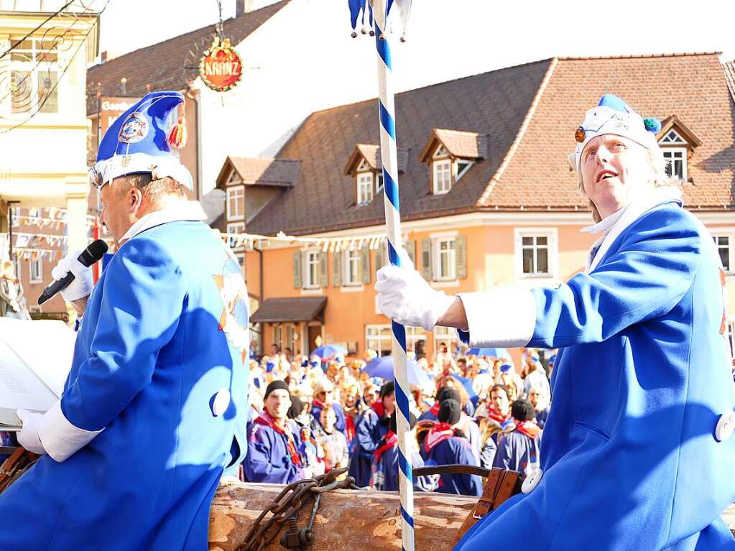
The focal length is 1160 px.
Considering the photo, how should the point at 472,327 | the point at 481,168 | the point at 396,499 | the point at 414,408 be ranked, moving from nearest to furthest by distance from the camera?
1. the point at 472,327
2. the point at 396,499
3. the point at 414,408
4. the point at 481,168

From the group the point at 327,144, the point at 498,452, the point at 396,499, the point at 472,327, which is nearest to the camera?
the point at 472,327

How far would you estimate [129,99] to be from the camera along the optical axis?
32.1 m

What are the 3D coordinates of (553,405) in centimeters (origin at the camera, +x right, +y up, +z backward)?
(49, -34, -305)

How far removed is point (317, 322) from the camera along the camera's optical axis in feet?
131

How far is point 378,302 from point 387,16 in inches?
32.9

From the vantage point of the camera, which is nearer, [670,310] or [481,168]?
[670,310]

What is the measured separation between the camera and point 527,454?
9.04 metres

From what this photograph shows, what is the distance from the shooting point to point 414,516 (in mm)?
3453

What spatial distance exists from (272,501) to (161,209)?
42.3 inches

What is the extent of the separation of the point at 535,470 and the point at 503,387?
8.25m

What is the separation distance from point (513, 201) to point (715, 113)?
24.1 ft

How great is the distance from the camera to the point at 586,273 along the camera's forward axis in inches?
113

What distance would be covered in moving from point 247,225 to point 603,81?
13.6 meters

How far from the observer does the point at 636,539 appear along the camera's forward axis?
2756mm

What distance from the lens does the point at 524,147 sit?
3522 cm

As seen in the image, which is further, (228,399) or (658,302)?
(228,399)

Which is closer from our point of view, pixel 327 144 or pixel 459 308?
pixel 459 308

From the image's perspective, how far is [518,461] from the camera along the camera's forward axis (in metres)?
8.97

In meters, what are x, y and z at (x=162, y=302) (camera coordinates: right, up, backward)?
(-0.64, -0.09, -3.65)

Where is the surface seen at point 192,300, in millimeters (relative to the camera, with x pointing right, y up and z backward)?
(-568, -82, -3764)

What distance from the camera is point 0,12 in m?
20.5

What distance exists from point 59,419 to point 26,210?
4304 cm
